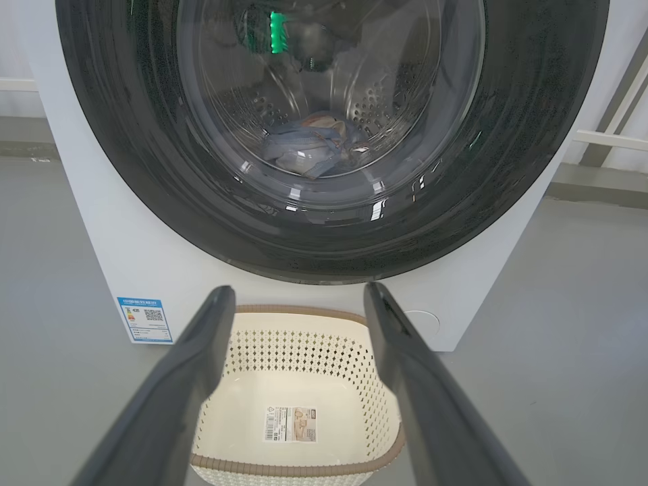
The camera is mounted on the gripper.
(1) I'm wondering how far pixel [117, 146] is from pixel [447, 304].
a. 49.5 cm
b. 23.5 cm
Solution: a.
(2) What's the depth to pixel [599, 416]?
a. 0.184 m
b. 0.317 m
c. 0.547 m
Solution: c.
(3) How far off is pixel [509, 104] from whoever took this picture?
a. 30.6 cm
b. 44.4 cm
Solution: a.
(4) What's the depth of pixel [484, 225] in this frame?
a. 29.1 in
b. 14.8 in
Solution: b.
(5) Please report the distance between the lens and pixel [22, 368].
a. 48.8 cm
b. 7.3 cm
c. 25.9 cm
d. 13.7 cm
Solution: a.
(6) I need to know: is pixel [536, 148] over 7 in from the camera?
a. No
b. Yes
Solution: b.
